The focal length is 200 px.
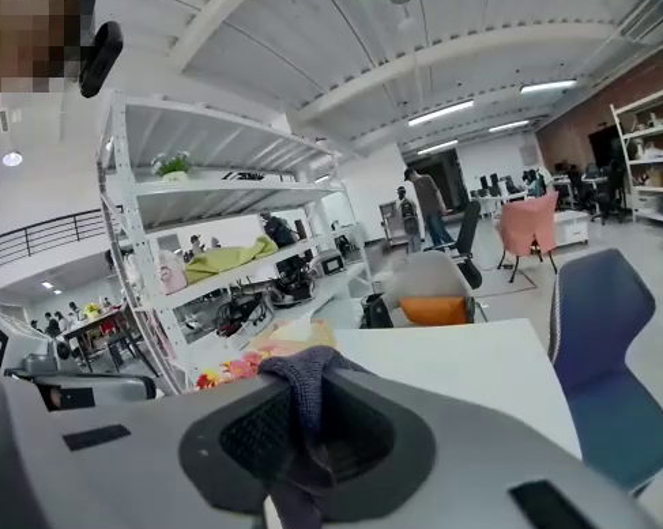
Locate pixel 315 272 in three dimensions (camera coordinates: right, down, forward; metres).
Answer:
(-0.158, 0.079, 1.992)

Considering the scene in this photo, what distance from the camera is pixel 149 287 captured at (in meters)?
0.53

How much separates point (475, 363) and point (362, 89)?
306.9cm

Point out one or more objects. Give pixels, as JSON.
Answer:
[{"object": "cloth", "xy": [306, 403]}]

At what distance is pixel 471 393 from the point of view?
0.28 meters

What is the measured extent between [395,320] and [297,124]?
9.061ft

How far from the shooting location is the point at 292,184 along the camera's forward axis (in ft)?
4.35

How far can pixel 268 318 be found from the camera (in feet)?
3.62

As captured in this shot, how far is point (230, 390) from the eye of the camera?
71 mm

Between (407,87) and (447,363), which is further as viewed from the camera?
(407,87)

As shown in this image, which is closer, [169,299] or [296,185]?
[169,299]

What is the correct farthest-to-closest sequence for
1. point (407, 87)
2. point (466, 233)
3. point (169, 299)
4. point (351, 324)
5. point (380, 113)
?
point (380, 113)
point (407, 87)
point (351, 324)
point (466, 233)
point (169, 299)

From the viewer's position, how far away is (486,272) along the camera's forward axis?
237.0 cm

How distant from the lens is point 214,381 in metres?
0.22

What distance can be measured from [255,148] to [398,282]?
143.1cm

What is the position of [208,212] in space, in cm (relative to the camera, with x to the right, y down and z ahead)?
(-86.0, -37.3, 128.3)

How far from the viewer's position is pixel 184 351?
0.59m

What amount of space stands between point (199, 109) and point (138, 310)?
106.8 cm
